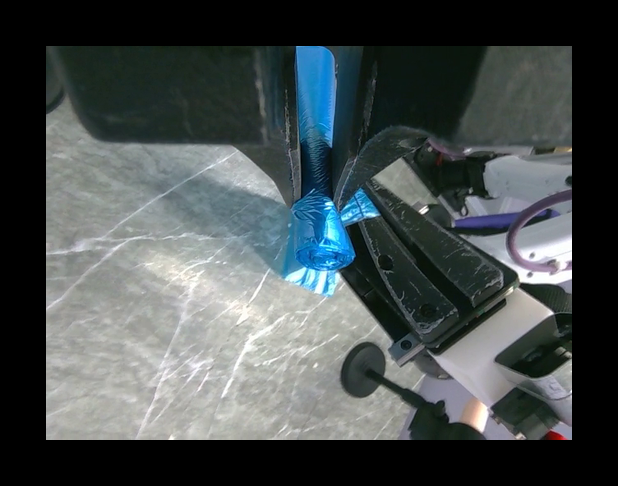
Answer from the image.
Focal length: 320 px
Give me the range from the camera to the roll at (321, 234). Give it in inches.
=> 4.8 inches
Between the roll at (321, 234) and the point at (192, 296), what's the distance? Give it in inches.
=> 14.8 inches
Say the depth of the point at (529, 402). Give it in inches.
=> 5.3 inches
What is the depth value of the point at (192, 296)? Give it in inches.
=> 17.8 inches
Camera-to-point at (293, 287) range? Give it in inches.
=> 21.3 inches
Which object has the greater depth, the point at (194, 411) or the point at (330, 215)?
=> the point at (194, 411)
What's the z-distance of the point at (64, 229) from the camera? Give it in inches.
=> 14.4 inches
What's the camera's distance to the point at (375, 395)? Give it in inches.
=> 26.5 inches
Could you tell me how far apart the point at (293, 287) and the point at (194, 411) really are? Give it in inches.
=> 9.2 inches
